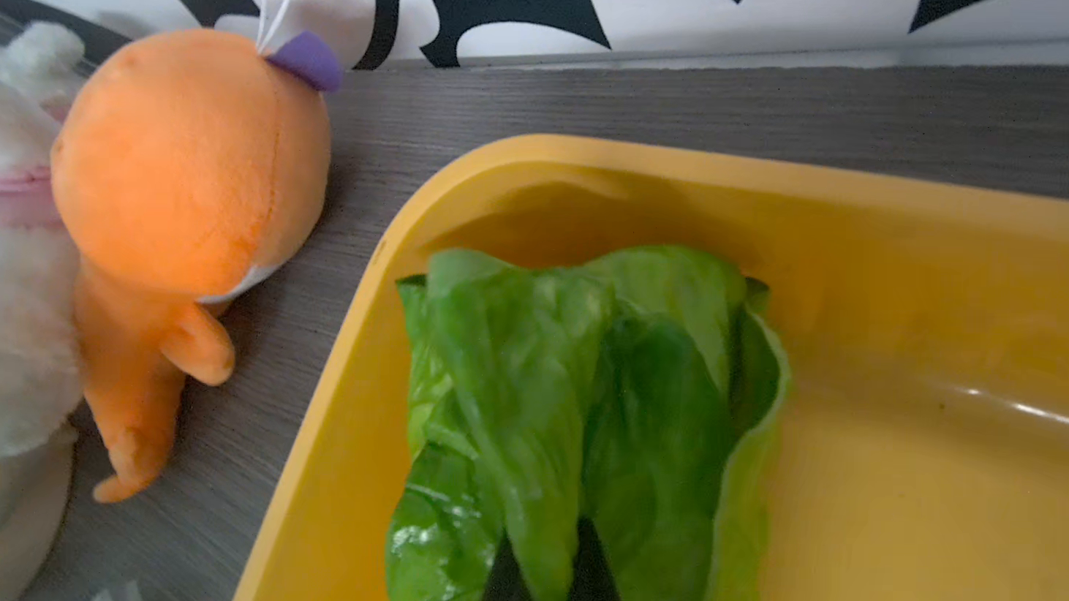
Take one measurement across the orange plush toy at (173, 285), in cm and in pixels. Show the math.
Real size ~ 20.7 cm
Endpoints: (147, 485), (207, 30)
Apparent size = sqrt((207 - 147)**2 + (485 - 30)**2) = 459 px
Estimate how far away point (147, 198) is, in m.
0.18
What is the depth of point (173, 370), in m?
0.25
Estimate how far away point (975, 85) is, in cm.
16.8
